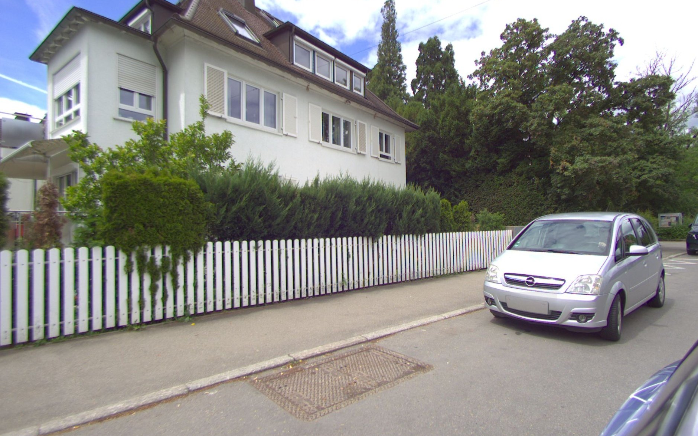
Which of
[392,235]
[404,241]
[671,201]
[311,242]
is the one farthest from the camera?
[671,201]

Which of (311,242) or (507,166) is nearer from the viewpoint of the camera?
(311,242)

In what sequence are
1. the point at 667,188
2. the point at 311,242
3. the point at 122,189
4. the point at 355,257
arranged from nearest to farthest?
the point at 122,189 → the point at 311,242 → the point at 355,257 → the point at 667,188

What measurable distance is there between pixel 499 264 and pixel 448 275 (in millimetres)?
3770

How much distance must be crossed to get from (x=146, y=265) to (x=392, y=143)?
15658 mm

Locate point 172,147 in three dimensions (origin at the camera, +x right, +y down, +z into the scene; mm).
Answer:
(-3727, -1444, 7766)

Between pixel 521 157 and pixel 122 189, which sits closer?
pixel 122 189

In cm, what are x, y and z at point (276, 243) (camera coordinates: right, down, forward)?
(-124, 42, 629)

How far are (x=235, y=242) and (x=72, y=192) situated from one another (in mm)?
3364

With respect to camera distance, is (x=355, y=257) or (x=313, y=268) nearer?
(x=313, y=268)

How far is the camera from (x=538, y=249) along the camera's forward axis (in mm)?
5377

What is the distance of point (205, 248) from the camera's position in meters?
5.54

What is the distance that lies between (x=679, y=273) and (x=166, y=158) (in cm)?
1296

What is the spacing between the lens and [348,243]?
287 inches

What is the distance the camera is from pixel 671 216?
85.5ft

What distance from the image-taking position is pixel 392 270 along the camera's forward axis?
335 inches

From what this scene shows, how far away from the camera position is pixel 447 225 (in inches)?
384

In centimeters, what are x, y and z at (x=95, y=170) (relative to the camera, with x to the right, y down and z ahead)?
(-411, -74, 595)

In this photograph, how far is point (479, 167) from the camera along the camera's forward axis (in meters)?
19.7

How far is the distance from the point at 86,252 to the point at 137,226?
0.63m

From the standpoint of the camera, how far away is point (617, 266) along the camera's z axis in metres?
4.72

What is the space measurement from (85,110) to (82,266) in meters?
6.73

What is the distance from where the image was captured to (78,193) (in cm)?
612
